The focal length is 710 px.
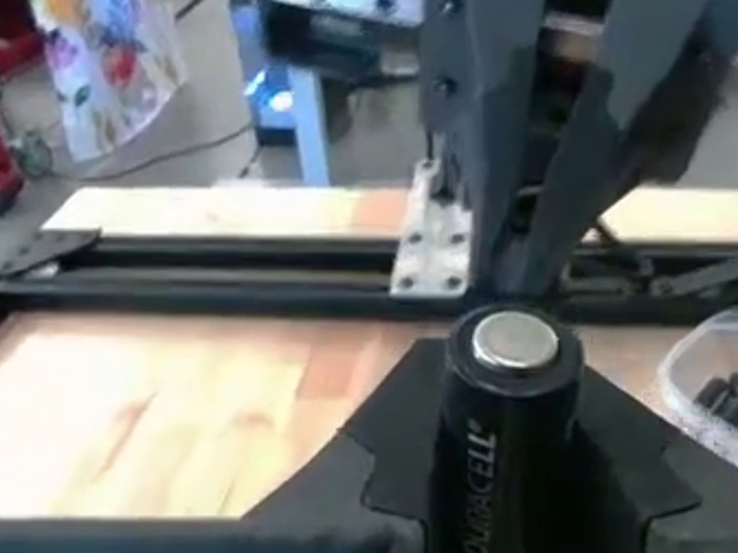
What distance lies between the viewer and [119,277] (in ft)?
1.77

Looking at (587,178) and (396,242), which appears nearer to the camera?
(587,178)

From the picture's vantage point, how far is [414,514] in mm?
60

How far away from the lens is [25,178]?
2726 millimetres

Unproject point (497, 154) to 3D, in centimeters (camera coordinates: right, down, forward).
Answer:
(2.7, -2.5, 14.5)

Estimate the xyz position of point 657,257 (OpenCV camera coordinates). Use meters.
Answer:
(0.198, -0.013, 0.475)

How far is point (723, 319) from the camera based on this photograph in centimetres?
42.5

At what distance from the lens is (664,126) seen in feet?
0.51

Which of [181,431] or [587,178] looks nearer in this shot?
[587,178]

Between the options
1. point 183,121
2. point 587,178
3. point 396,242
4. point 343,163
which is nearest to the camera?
point 587,178

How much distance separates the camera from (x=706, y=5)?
0.15 m

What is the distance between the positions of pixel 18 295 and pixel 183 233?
0.420ft

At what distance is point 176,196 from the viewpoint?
65.9 cm

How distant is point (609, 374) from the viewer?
1.389ft

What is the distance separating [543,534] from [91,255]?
537 millimetres

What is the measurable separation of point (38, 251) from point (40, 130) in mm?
2615

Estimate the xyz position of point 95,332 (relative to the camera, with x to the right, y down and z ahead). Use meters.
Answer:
(-0.190, 0.039, 0.512)

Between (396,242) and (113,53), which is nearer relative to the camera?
(396,242)

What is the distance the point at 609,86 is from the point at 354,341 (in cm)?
34.4

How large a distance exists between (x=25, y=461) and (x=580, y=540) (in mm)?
412

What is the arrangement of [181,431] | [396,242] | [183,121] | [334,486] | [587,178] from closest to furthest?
[334,486] → [587,178] → [181,431] → [396,242] → [183,121]

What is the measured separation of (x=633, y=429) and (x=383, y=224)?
1.639ft

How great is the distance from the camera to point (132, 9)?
3.01 metres
